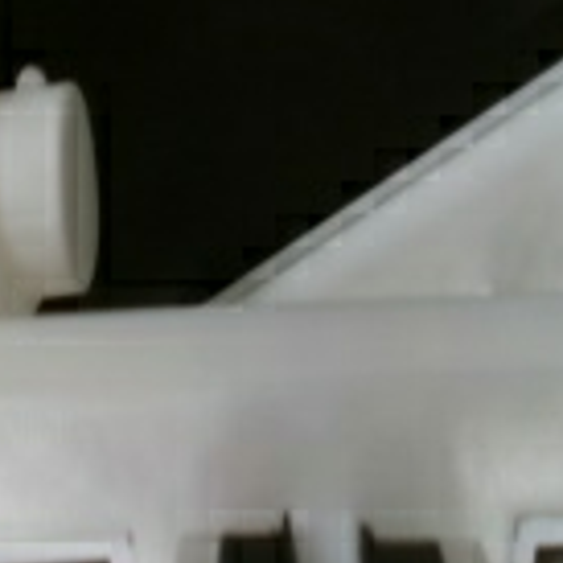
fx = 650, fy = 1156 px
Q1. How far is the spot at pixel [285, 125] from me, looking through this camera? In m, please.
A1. 0.136

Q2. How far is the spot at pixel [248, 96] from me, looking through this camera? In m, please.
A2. 0.135

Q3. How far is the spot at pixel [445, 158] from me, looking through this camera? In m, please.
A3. 0.129

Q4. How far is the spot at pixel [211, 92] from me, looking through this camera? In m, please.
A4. 0.135

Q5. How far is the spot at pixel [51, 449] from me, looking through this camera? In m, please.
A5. 0.071

